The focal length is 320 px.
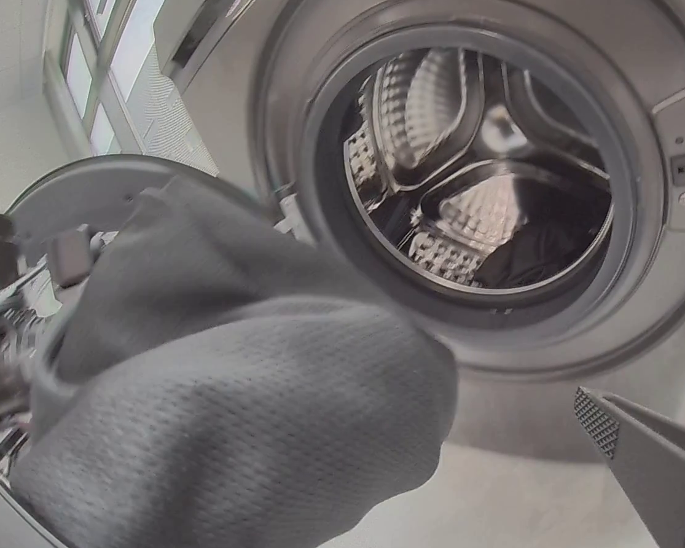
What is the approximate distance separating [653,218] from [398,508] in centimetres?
60.1

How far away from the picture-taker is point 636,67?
10.9 cm

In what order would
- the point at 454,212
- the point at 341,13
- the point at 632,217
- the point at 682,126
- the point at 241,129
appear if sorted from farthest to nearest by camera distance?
the point at 454,212, the point at 241,129, the point at 341,13, the point at 632,217, the point at 682,126

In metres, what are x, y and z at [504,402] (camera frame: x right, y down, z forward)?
(0.203, 0.176, 0.373)

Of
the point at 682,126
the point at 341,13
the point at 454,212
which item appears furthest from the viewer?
the point at 454,212

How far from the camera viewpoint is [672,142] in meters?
0.12

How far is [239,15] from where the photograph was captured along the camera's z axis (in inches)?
9.68

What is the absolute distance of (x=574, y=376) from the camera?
0.914 feet

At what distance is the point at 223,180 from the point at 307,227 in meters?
0.11

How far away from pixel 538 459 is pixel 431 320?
0.34m

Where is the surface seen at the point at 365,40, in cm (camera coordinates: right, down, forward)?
(0.9, -17.5, 20.3)

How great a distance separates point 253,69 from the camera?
0.28m

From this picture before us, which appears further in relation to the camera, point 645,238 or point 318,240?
point 318,240

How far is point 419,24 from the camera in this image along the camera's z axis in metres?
0.17

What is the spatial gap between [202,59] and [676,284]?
0.52 meters

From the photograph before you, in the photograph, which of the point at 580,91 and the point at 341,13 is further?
the point at 341,13

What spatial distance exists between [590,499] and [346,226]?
533mm

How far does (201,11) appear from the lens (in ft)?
0.85

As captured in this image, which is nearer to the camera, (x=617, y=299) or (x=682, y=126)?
(x=682, y=126)

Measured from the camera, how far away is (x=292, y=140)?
1.037ft

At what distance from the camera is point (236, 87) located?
0.31m

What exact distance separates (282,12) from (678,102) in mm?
309

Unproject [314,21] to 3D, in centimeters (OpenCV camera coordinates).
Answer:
(-3.3, -20.4, 21.7)
